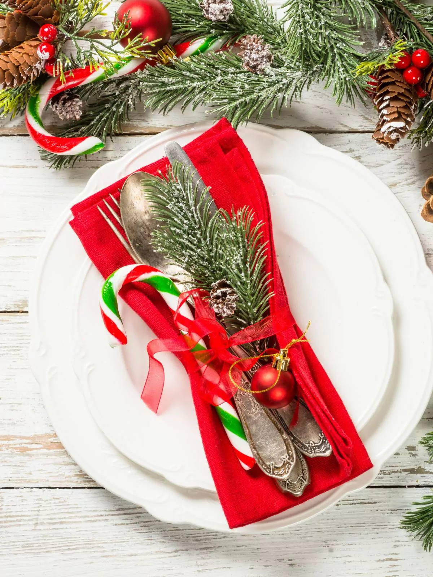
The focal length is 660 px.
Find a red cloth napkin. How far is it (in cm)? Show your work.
Pixel: (307, 370)
Opposite edges: (163, 159), (298, 502)
Size in the image = sqrt((298 - 163)^2 + (502 - 159)^2) = 369 px
True size ≈ 22.8 cm
Depth = focal length * true size / size in the image = 660 * 22.8 / 369 = 40.8 cm
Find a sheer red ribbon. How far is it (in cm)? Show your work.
Pixel: (213, 352)
Opposite edges: (145, 383), (290, 313)
Size in the image = sqrt((290 - 145)^2 + (383 - 313)^2) = 161 px
True size ≈ 9.8 cm
Depth = focal length * true size / size in the image = 660 * 9.8 / 161 = 40.2 cm
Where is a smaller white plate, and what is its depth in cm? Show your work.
Pixel: (314, 295)
Opposite edges: (92, 415), (379, 269)
Size in the image = sqrt((379 - 92)^2 + (415 - 269)^2) = 322 px
True size ≈ 20.7 cm
Depth = focal length * true size / size in the image = 660 * 20.7 / 322 = 42.4 cm
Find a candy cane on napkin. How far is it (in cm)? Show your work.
Pixel: (184, 314)
Opposite edges: (118, 269), (253, 465)
Size in the image = sqrt((253 - 118)^2 + (465 - 269)^2) = 238 px
True size ≈ 14.7 cm
Depth = focal length * true size / size in the image = 660 * 14.7 / 238 = 40.8 cm
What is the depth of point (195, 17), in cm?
43.2
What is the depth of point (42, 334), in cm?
44.0
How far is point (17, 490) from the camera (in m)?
0.464
